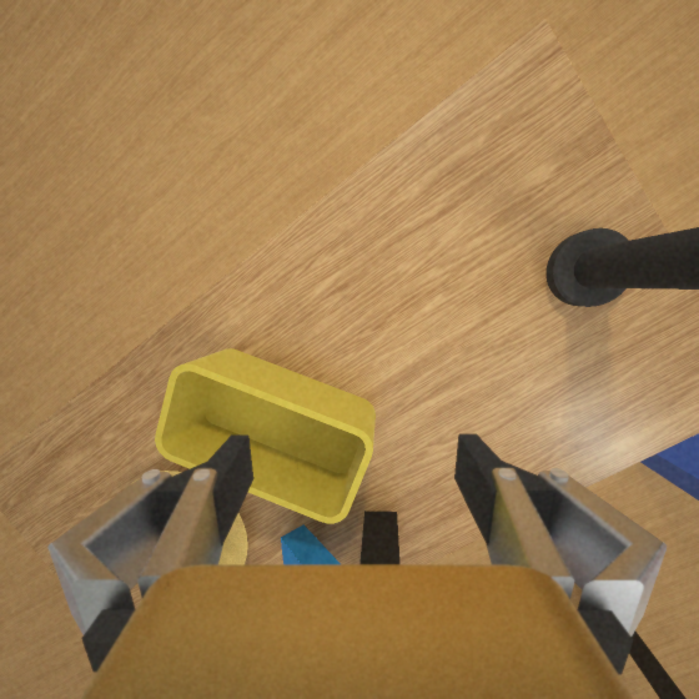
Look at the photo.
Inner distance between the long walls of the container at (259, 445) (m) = 0.11
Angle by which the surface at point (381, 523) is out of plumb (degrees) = 0
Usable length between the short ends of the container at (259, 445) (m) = 0.23
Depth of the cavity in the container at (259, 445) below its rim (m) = 0.09
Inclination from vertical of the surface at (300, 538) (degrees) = 0
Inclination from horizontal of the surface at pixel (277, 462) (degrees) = 90
